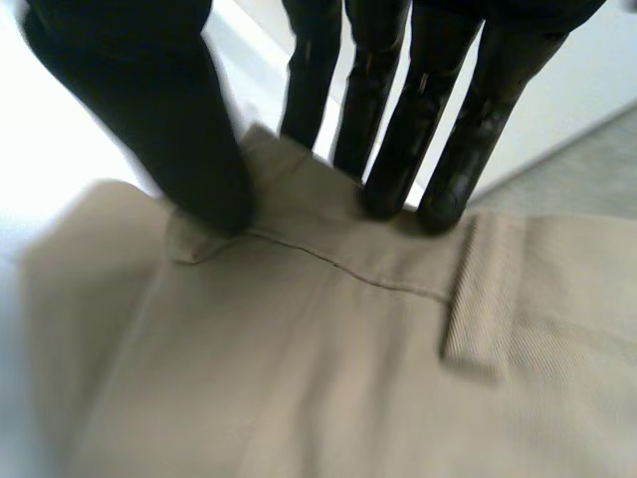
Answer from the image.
The surface at (618, 92) from the surface at (584, 179), distance, in mm?

191 millimetres

Estimate depth: the surface at (542, 169). (Unit: mm)

789 millimetres

What's the camera depth reading for the surface at (584, 179), in mm?

717 millimetres

the depth at the surface at (618, 92), in mm?

742 millimetres

Compute the depth of the surface at (521, 171) in camera coordinates. (Unit: mm)

822 millimetres

